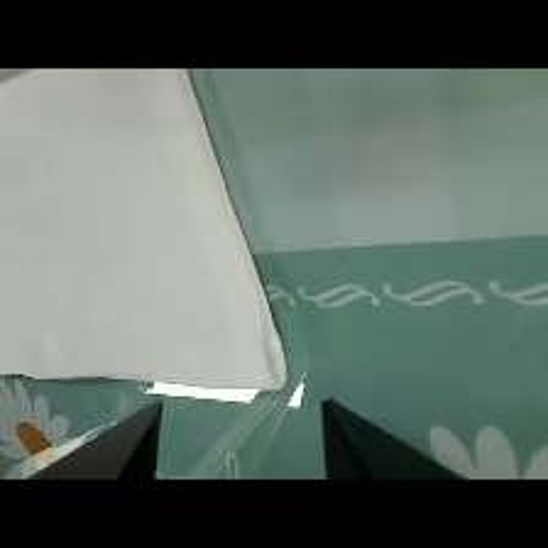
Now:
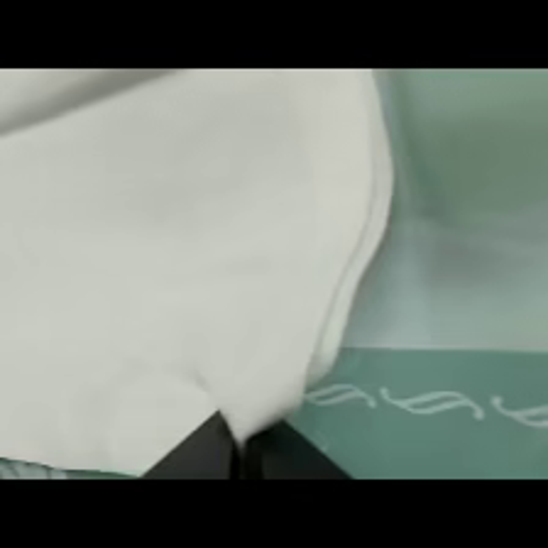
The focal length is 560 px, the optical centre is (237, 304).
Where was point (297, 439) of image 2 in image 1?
on the gripper
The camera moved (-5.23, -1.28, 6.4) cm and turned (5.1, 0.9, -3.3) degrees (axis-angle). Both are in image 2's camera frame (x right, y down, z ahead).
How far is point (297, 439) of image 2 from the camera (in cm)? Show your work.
Same point in image 1: it moves with the camera, so can't triangulate
Depth ≈ 15.8 cm
